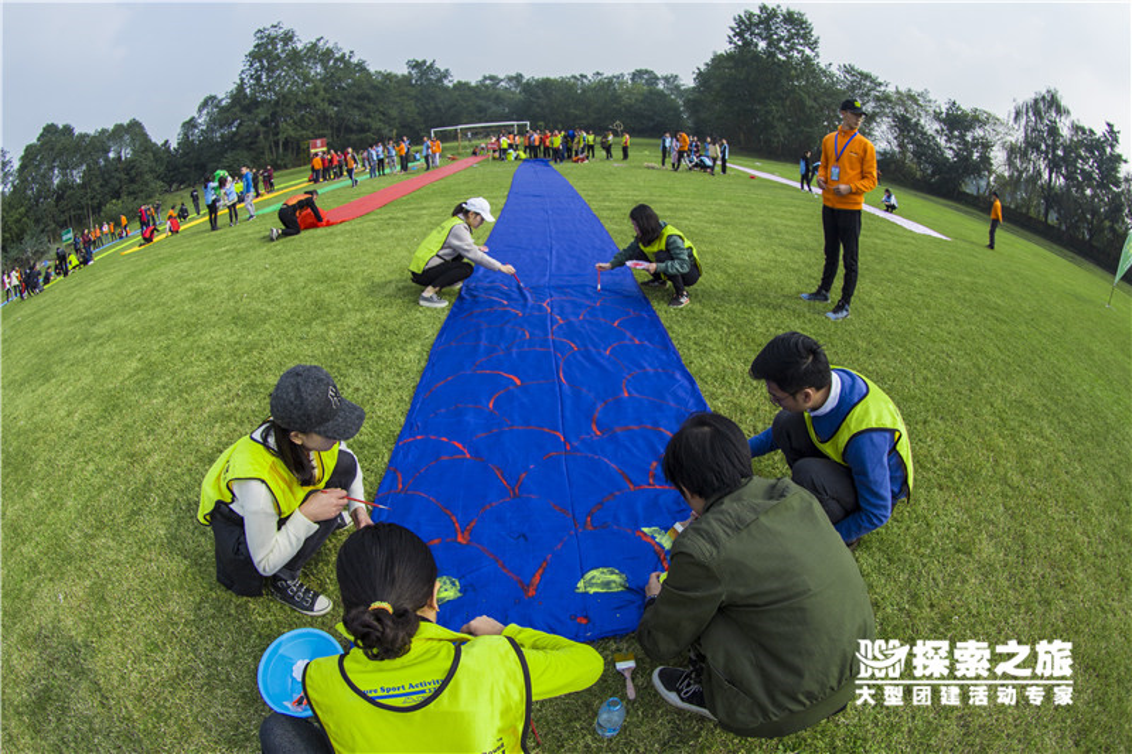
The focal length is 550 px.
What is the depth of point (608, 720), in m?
1.979
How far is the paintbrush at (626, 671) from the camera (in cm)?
209.8
